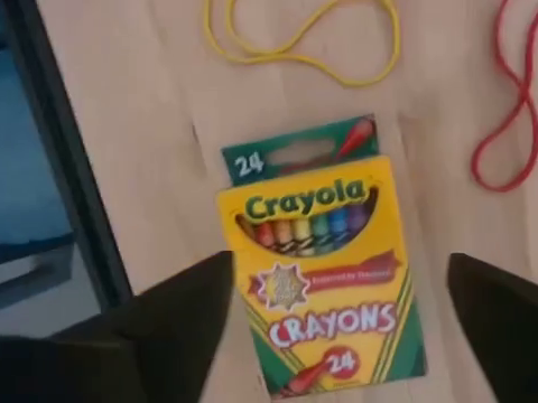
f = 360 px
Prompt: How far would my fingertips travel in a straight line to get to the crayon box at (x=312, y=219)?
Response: 4 centimetres

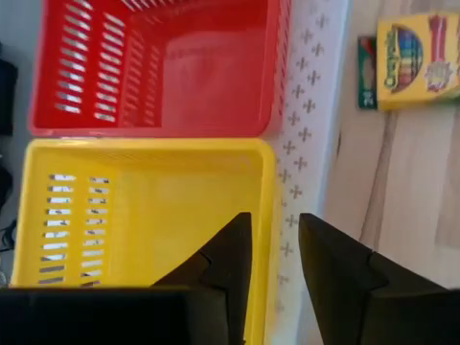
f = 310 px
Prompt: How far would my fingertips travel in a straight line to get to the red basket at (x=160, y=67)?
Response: 19 centimetres

